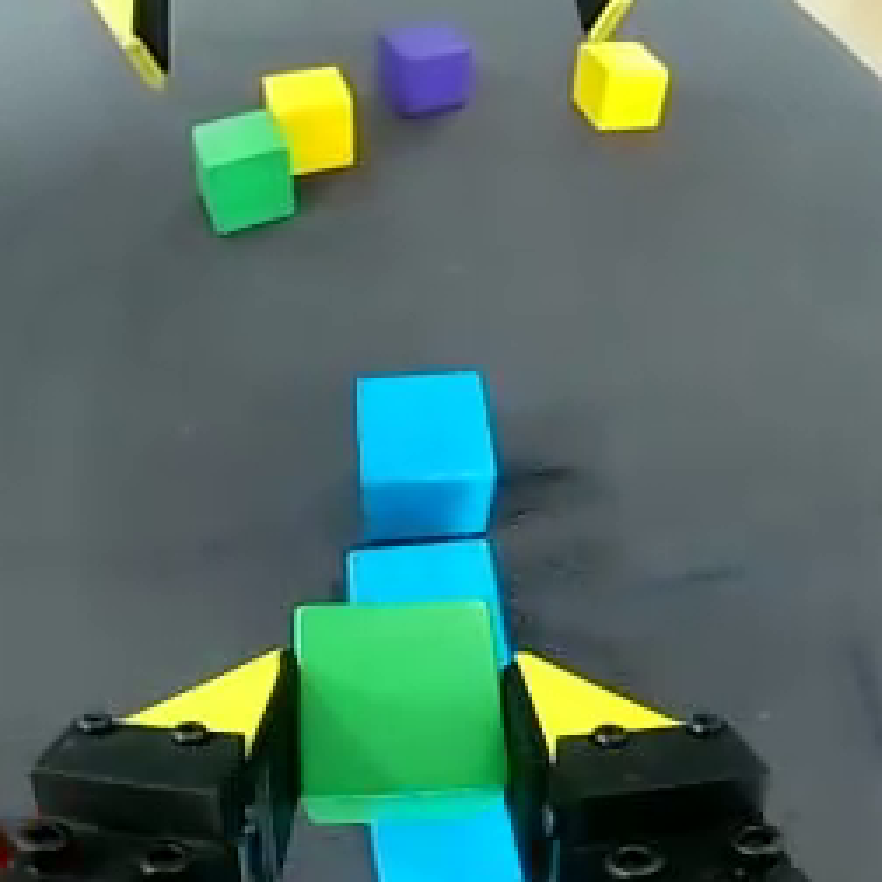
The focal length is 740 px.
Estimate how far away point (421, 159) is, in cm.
28.6
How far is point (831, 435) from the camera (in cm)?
20.8
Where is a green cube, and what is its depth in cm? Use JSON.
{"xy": [400, 736], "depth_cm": 9.4}
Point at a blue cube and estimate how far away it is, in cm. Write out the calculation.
Location: (425, 421)
Endpoints: (358, 459), (491, 452)
Size in the image = √((491 − 358)² + (459 − 452)²) = 133 px
True size ≈ 3.0 cm
Distance = focal length × true size ÷ size in the image = 740 × 3.0 ÷ 133 = 16.7 cm
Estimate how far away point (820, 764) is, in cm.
14.6
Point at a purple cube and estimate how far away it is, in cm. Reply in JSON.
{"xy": [425, 54], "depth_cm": 28.7}
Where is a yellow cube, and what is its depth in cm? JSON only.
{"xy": [309, 103], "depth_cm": 25.9}
